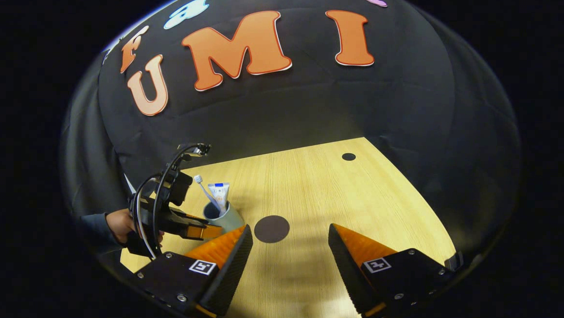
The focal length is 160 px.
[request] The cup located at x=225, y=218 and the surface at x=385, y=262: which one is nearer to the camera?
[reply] The surface at x=385, y=262.
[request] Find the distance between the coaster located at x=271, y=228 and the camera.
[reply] 34.2 centimeters.
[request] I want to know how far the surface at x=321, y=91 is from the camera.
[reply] 48.8 centimeters.
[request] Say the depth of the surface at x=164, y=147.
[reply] 63.4 centimeters.
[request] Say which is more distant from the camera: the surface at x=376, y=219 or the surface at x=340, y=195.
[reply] The surface at x=340, y=195.
